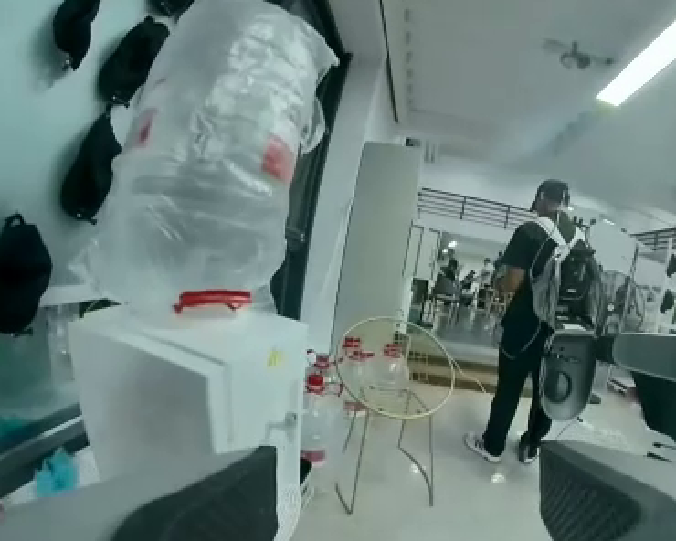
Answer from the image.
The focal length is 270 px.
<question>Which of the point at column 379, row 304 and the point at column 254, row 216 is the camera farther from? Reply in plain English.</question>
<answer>In terms of distance to the camera, between the point at column 379, row 304 and the point at column 254, row 216 the larger belongs to the point at column 379, row 304.</answer>
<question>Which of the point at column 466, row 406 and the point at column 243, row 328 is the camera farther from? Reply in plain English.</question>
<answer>In terms of distance to the camera, between the point at column 466, row 406 and the point at column 243, row 328 the larger belongs to the point at column 466, row 406.</answer>
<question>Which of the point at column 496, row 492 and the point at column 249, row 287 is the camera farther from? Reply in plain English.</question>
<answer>In terms of distance to the camera, between the point at column 496, row 492 and the point at column 249, row 287 the larger belongs to the point at column 496, row 492.</answer>
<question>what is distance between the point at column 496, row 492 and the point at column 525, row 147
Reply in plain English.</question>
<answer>The distance separating the point at column 496, row 492 and the point at column 525, row 147 is roughly 352 cm.</answer>
